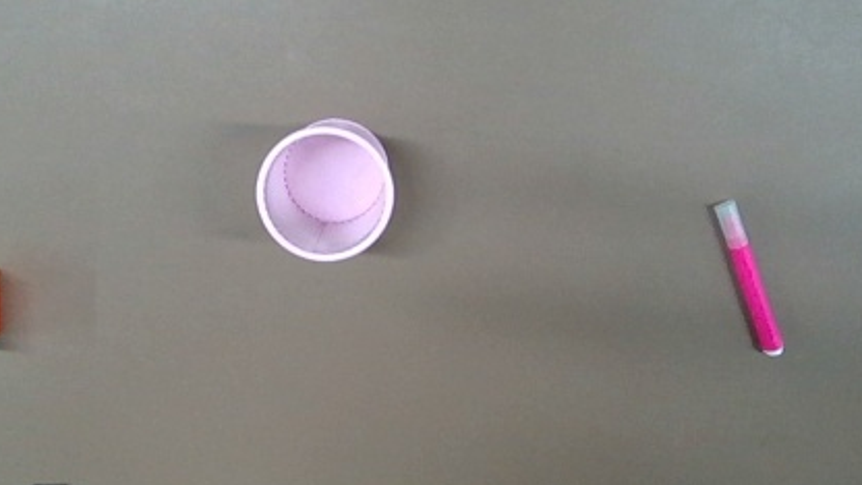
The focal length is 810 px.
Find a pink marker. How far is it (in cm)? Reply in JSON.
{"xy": [749, 278], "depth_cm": 61.9}
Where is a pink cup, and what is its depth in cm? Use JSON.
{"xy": [326, 189], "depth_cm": 61.7}
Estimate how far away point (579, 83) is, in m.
0.60
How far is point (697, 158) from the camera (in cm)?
60.9
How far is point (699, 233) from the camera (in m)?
0.62
